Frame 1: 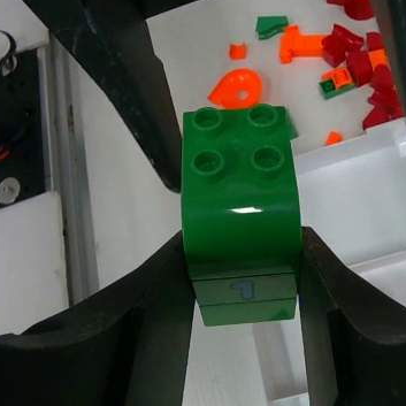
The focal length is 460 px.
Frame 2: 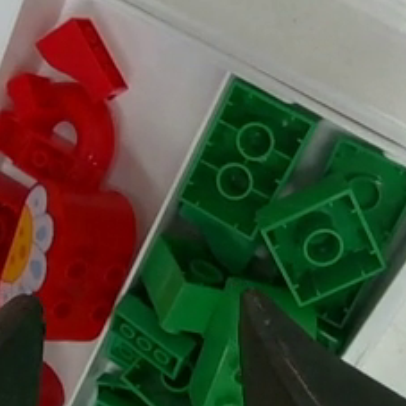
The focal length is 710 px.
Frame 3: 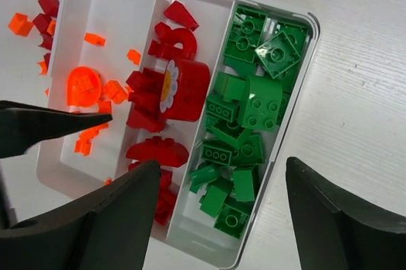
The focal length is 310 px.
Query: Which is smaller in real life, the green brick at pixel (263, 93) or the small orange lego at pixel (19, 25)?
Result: The small orange lego
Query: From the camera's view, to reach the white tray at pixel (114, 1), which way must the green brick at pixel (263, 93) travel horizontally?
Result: Left
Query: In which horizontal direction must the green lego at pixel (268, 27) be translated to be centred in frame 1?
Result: Left
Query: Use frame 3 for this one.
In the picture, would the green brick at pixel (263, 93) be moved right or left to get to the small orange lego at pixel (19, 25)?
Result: Left
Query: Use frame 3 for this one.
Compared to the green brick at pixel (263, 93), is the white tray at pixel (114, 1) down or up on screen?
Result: Up
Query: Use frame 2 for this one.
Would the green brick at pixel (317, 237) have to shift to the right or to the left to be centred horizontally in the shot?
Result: Left
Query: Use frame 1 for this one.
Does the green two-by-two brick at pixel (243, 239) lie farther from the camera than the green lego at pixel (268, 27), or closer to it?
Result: Closer
